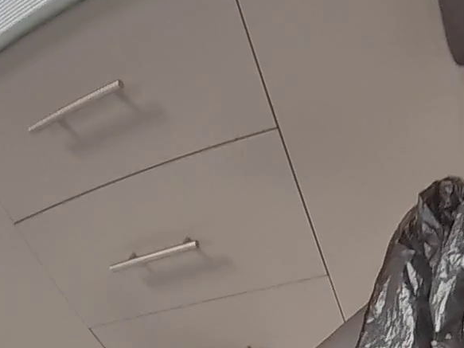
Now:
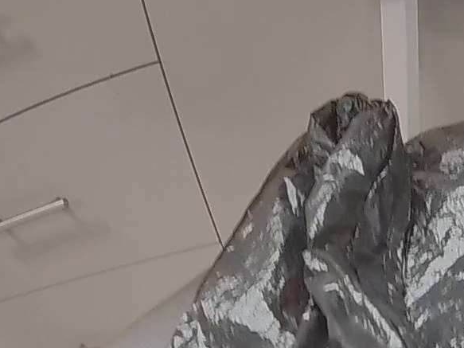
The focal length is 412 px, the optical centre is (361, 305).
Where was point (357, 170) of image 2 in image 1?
out of view
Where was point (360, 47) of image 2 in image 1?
[451, 111]
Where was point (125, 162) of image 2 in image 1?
[248, 209]
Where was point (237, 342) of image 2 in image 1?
out of view
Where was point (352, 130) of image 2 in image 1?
[457, 225]
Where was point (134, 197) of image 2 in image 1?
[256, 237]
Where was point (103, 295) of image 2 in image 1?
[224, 316]
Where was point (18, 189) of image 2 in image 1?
[151, 230]
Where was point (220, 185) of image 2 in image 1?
[330, 227]
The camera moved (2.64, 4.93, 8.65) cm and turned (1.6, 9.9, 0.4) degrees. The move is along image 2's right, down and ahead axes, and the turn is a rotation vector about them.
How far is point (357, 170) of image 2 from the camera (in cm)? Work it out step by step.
Same point in image 1: out of view, so can't triangulate
Estimated depth ≈ 20.7 cm
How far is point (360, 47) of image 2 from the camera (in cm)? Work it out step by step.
Same point in image 1: (451, 111)
Lens distortion: too large to triangulate
Estimated depth ≈ 38.0 cm
